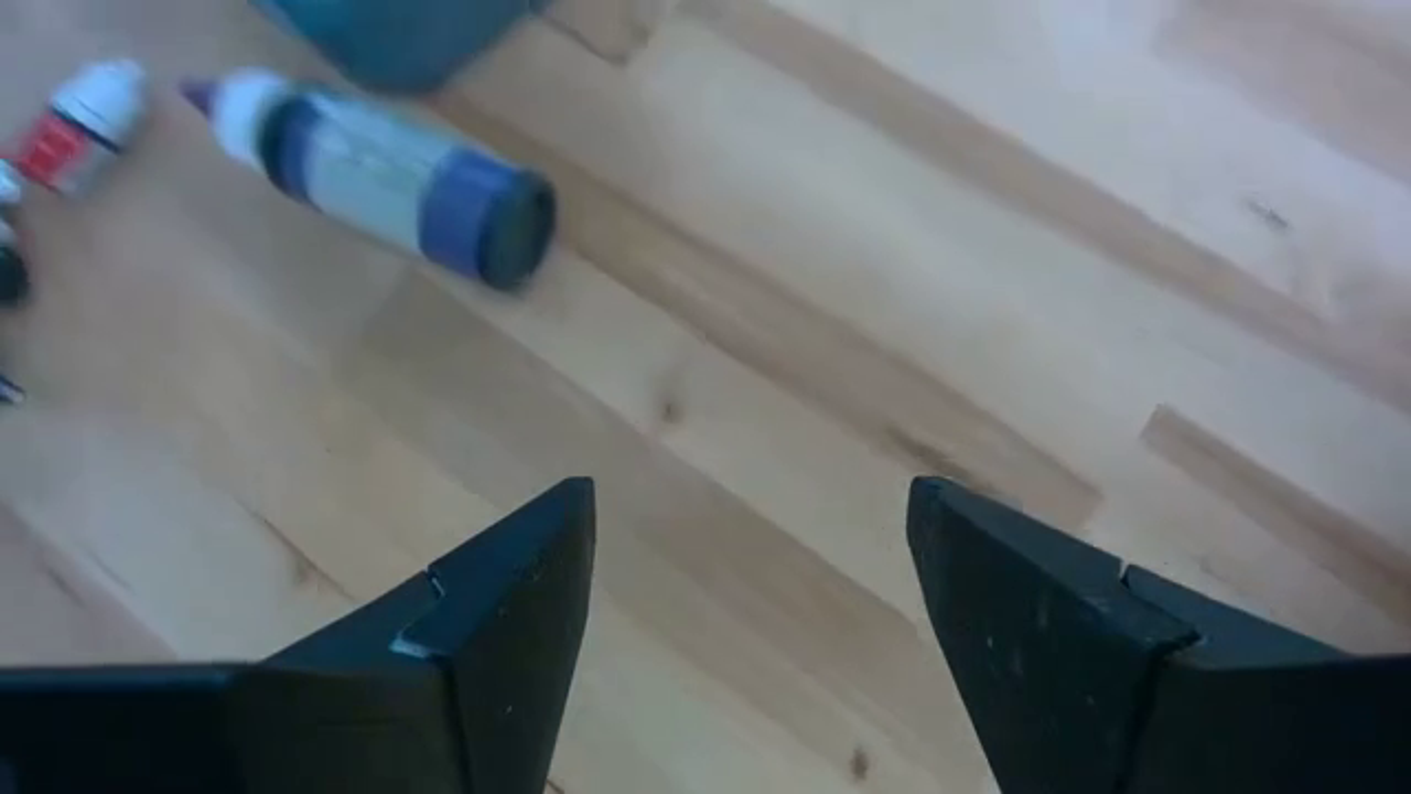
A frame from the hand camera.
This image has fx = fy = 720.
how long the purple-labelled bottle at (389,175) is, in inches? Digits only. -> 5
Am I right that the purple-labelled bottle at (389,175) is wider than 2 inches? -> nope
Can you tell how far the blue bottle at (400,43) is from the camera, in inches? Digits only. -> 8
